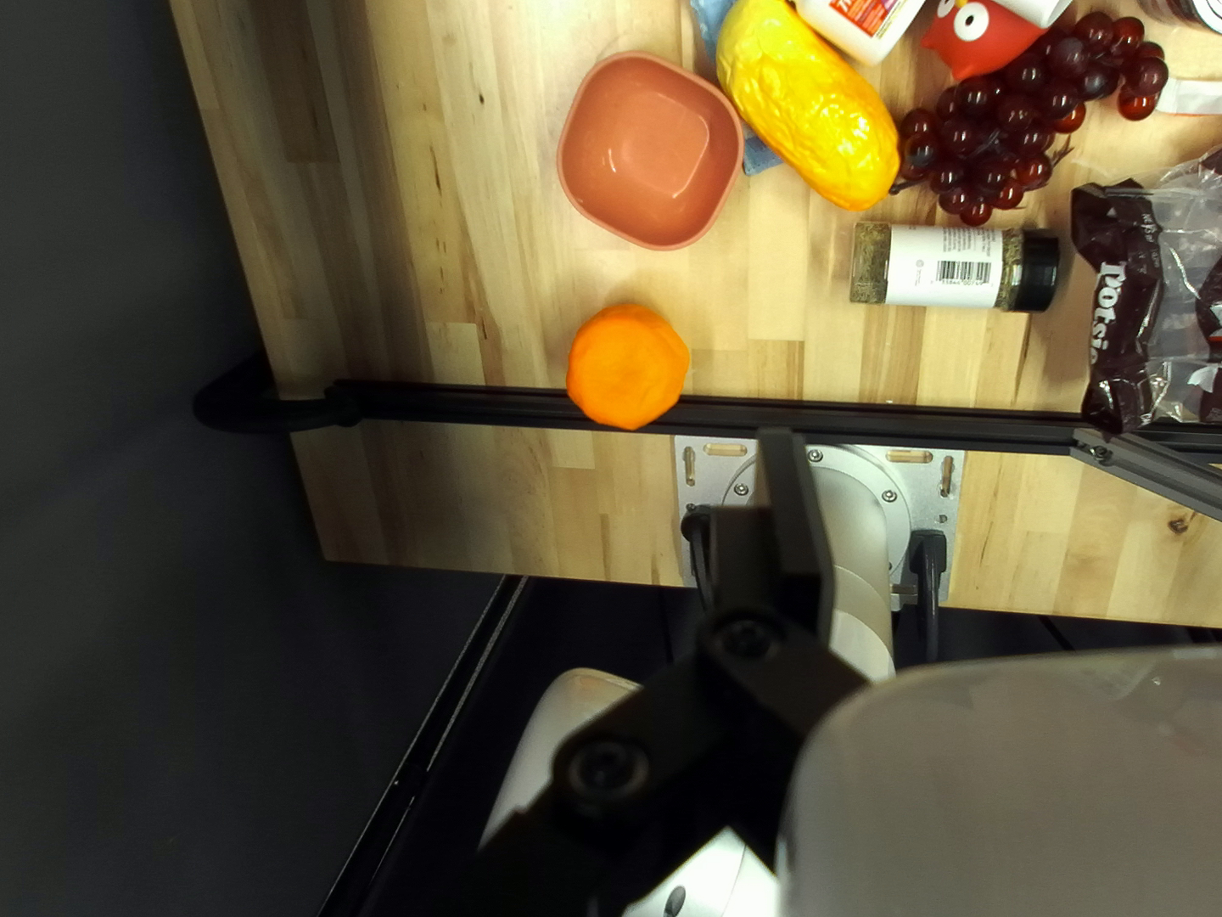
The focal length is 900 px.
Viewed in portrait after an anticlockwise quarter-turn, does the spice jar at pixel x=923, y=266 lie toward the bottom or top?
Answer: top
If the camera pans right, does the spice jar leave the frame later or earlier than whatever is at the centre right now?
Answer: later
